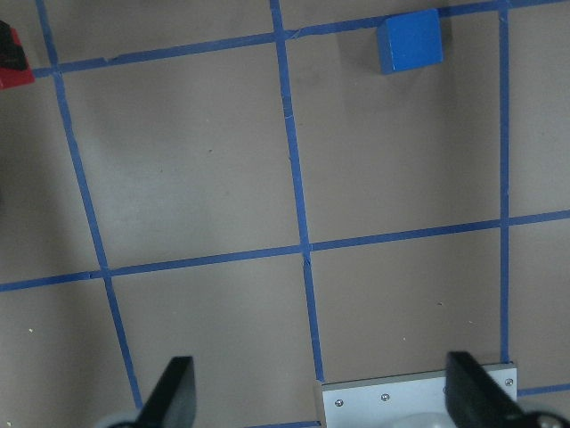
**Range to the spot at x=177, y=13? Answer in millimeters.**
Roughly 437 mm.

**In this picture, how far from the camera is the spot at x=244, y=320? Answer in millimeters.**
Estimated at 523 mm.

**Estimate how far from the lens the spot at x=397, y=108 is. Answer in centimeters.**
About 46.0 cm.

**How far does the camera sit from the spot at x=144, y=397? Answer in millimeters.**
About 551 mm.

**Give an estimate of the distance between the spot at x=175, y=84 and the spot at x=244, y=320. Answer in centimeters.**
Straight line: 29.3 cm.

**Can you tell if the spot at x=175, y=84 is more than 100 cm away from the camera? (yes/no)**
no

